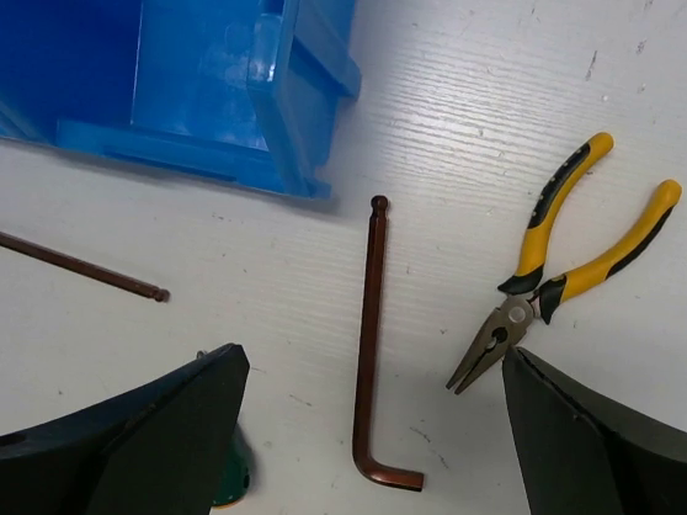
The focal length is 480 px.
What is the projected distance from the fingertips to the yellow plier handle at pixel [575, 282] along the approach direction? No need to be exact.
4 in
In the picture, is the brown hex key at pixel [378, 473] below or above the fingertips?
below
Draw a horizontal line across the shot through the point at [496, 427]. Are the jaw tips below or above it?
above
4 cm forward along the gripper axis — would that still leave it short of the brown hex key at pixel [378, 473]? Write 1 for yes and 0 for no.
0
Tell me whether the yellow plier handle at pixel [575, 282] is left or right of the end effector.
right
